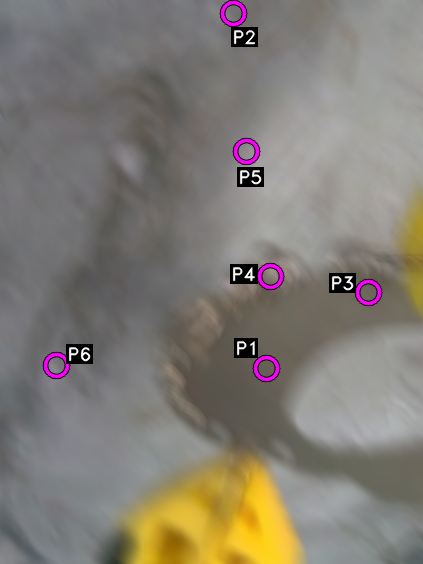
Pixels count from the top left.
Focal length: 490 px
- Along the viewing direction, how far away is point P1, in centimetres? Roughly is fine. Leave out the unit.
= 33
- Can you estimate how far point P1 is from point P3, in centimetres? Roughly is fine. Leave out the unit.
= 9
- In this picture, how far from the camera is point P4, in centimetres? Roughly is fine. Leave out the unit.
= 30
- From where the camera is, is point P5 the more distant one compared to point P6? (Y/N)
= N
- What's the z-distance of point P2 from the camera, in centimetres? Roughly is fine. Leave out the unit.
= 25
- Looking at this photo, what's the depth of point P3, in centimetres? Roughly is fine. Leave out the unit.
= 28
